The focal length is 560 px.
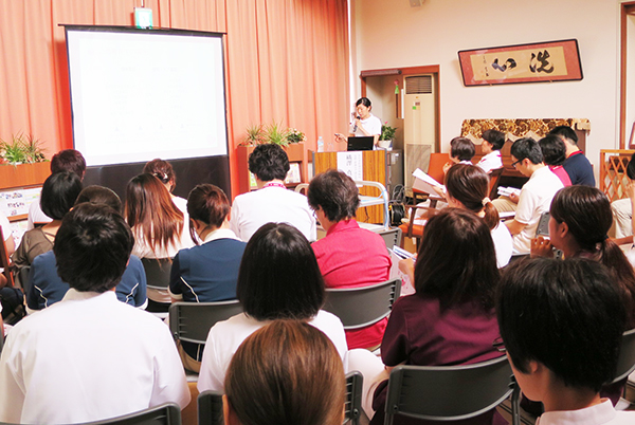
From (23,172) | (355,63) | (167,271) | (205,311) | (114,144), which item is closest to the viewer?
(205,311)

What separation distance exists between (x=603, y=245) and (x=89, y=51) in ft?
16.1

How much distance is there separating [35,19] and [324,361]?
553cm

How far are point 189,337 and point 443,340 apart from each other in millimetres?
927

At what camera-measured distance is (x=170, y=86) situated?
6.03 meters

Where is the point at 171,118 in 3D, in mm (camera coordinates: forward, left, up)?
(6082, 1579, 1016)

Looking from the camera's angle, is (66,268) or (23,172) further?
(23,172)

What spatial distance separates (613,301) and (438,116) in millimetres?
7015

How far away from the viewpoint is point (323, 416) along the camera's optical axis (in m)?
0.77

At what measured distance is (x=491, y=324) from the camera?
1.57 metres

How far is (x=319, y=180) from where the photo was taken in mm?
2576

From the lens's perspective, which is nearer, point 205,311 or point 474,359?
point 474,359

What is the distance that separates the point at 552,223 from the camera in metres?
2.08

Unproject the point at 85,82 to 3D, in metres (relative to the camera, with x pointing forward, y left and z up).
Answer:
(5.34, 2.21, 1.24)

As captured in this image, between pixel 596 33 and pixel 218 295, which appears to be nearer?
pixel 218 295

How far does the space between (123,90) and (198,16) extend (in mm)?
1442

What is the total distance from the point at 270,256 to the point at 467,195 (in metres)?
1.61

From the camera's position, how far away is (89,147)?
215 inches

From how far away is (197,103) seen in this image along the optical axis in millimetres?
6277

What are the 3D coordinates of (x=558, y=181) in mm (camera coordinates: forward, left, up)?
(3592, -1543, 200)

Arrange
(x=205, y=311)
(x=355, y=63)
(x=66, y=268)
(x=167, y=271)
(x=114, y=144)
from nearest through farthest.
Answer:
(x=66, y=268) < (x=205, y=311) < (x=167, y=271) < (x=114, y=144) < (x=355, y=63)

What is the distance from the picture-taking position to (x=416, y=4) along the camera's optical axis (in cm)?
743

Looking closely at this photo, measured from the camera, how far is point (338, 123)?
8195mm
